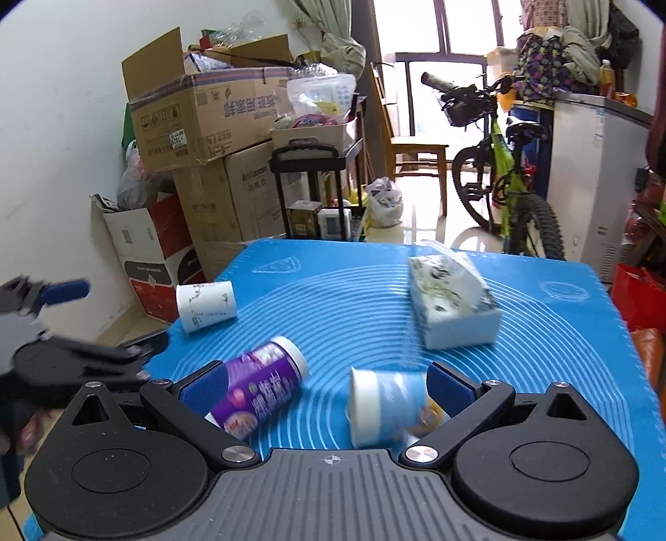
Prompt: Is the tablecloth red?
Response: No, the tablecloth is blue.

Prompt: How much more distant than the tissue box seen at (452, 306) is the spot at (504, 80)? Give it in mm.
Response: roughly 627 mm

Prompt: delta depth the bicycle seen at (500, 167) vs the spot at (276, 306)? Give it in mm.
Response: roughly 567 mm

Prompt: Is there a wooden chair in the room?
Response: Yes, there is.

Prompt: The purple cup seen at (258, 393) and the black cart seen at (314, 187): which one is nearer to the camera?
Response: the purple cup

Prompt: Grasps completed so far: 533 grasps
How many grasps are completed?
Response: 533 grasps.

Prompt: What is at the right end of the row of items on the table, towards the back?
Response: A tissue box.

